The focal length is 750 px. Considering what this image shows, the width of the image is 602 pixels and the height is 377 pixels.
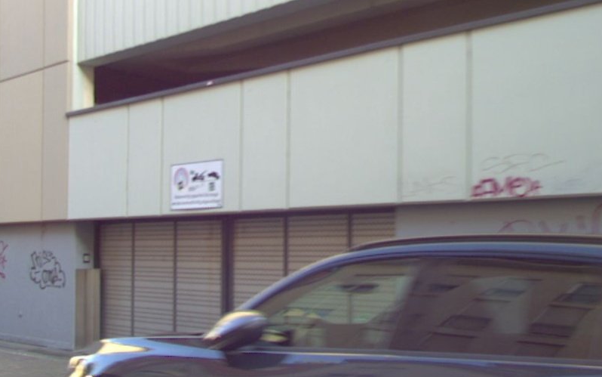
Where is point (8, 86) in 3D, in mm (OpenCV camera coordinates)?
(-4992, -1686, 12728)

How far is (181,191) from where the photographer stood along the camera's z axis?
977cm

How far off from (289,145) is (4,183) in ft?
21.0

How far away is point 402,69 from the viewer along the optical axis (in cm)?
772

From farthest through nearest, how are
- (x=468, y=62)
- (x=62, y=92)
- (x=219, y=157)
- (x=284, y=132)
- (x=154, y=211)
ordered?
1. (x=62, y=92)
2. (x=154, y=211)
3. (x=219, y=157)
4. (x=284, y=132)
5. (x=468, y=62)

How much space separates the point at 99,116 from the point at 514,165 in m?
6.47

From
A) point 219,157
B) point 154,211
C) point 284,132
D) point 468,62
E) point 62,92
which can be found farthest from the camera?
point 62,92

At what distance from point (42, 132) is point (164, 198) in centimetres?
332

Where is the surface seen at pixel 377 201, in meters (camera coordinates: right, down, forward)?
(0.78, 0.13, 7.78)

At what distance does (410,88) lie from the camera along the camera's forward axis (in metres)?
7.62

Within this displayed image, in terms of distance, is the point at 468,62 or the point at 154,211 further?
the point at 154,211

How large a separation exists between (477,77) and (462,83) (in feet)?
0.49

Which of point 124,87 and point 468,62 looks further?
point 124,87

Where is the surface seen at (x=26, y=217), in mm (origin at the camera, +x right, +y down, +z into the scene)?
(-4521, 452, 12155)

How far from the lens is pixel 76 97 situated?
11726 mm

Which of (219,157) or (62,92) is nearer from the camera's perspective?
(219,157)

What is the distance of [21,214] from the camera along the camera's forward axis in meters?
12.3

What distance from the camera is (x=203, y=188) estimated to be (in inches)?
372

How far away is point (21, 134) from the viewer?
488 inches

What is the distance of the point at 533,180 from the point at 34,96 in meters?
8.58

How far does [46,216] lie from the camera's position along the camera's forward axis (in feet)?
38.5

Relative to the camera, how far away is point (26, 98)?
1238cm

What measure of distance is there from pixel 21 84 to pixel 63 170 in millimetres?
1981
